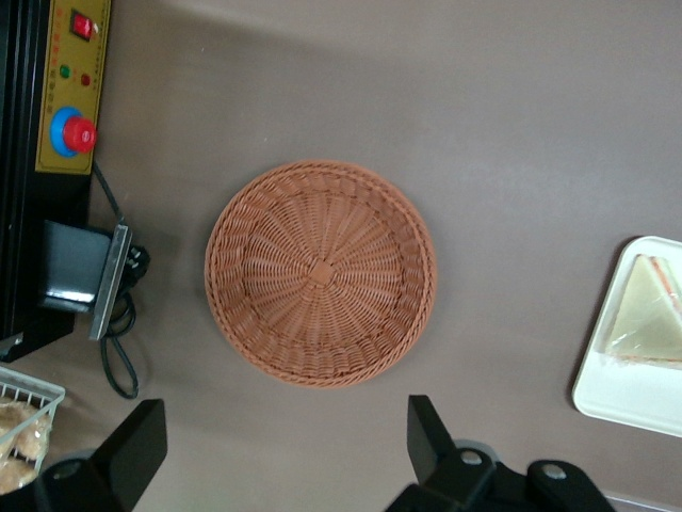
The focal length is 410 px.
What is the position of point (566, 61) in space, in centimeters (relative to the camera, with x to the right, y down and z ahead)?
(28.1, -25.3, 51.9)

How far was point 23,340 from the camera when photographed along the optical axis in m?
0.50

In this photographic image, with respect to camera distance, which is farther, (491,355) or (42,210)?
(491,355)

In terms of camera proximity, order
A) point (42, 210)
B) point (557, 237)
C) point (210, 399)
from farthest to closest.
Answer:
point (210, 399)
point (557, 237)
point (42, 210)

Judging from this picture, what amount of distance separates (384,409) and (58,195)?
0.52 m

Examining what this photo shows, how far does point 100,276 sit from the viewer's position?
0.52 metres

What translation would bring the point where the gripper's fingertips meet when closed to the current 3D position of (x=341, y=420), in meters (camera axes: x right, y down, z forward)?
(0.008, 0.183, 0.448)

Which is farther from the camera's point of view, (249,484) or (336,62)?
(249,484)

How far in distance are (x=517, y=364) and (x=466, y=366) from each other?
0.07 m

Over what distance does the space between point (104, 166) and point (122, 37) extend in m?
0.17

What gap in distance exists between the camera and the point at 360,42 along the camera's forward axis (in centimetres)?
52.4

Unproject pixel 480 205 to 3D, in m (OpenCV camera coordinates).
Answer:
(0.182, -0.075, 0.552)

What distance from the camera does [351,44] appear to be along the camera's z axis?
1.721ft

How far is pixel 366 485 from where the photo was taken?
62.8 centimetres

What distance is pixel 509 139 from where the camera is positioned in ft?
1.76

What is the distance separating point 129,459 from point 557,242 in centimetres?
56.8

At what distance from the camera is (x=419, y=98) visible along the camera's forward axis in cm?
53.2

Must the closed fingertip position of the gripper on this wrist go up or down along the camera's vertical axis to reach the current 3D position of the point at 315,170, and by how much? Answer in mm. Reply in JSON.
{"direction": "up", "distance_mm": 162}

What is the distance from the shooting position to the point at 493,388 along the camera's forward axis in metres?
0.59

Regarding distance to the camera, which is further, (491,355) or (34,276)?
(491,355)

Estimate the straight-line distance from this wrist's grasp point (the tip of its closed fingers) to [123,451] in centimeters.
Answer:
7.0

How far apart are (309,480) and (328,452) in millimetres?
56

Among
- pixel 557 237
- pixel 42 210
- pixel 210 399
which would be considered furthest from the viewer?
pixel 210 399

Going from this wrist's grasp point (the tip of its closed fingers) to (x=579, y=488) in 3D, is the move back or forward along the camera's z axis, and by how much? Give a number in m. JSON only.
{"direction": "back", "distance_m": 0.072}

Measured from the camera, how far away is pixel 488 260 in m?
0.56

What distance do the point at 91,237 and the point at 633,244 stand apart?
0.70 meters

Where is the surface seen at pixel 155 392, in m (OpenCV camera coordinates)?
(-0.282, 0.195, 0.615)
